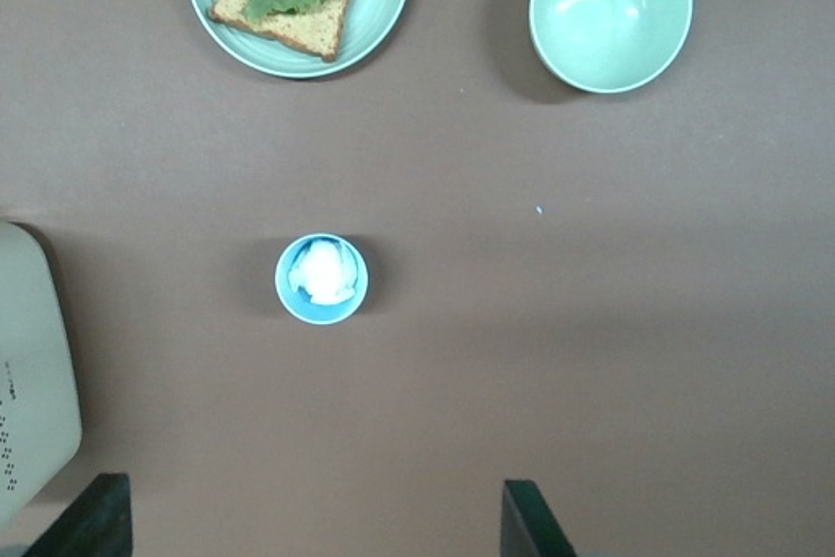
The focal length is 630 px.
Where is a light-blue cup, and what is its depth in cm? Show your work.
Location: (609, 7)
Edge pixels: (529, 7), (692, 7)
Size in the image = 692 - 529 = 163 px
Physical size: about 13.4 cm
Distance = focal length * physical size / size in the image = 630 * 13.4 / 163 = 51.8 cm
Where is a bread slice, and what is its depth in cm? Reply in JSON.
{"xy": [313, 31], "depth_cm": 55.1}
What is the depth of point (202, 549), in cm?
65.6
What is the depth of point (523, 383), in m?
0.63
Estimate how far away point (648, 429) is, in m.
0.63
